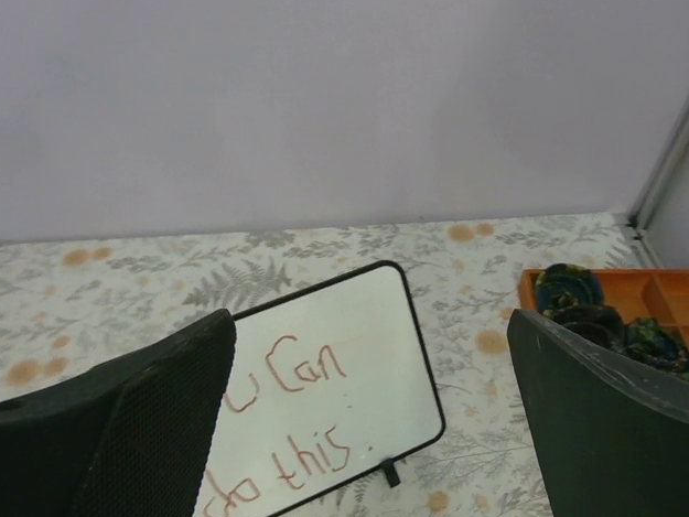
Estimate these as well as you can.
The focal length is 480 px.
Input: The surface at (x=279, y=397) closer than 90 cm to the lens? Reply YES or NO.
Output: YES.
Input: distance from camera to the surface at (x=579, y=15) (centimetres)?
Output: 53.7 cm.
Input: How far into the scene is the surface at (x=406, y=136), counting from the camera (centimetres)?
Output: 66.0 cm.
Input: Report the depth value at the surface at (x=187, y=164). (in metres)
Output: 0.697 m.
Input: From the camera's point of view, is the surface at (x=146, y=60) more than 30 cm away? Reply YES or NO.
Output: YES.
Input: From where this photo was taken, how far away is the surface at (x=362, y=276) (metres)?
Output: 0.447 m.
